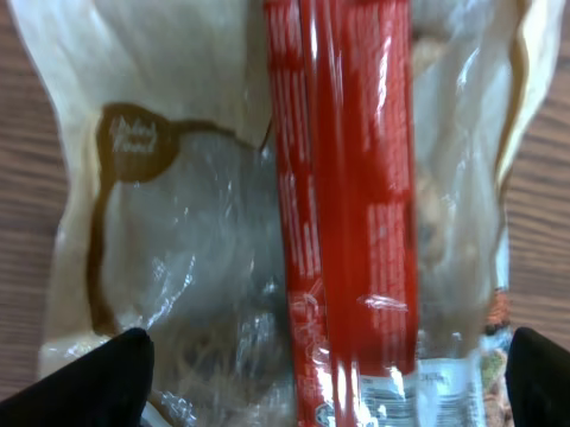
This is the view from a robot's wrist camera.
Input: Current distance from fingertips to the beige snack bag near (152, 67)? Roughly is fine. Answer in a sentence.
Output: The gap from the gripper tips to the beige snack bag near (152, 67) is around 88 mm.
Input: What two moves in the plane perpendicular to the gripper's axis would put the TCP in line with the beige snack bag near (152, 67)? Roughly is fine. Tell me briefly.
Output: The gripper should go 46 mm left and 62 mm up.
